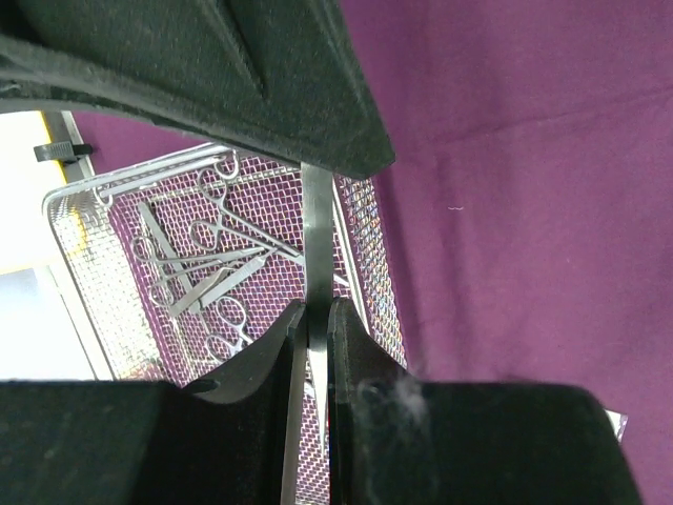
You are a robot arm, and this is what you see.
what is distance of the surface at (518, 139) to the camera
Answer in a sentence.
The photo places the surface at (518, 139) at a depth of 0.217 meters.
How distant is the surface at (348, 246) from the surface at (200, 310)? Answer in a sentence.
The segment joining the surface at (200, 310) and the surface at (348, 246) has a length of 0.201 meters.
How much greater is the camera distance to the surface at (175, 201) than to the surface at (348, 246)? Answer in a sentence.
How much farther the surface at (175, 201) is than the surface at (348, 246) from the camera: 0.130 meters.
Work out how far the surface at (646, 246) is from the surface at (175, 201). Answer in a sentence.
In the real scene, the surface at (646, 246) and the surface at (175, 201) are separated by 0.320 meters, point to point.
What's the z-distance of the surface at (646, 246) from the camera? Answer in a sentence.
The surface at (646, 246) lies at roughly 0.208 meters from the camera.
Is the camera closer to the surface at (221, 85) than to the surface at (200, 310)?
yep
What's the distance to the surface at (253, 196) from the camera position? Answer in a sentence.
The surface at (253, 196) sits 0.298 meters from the camera.
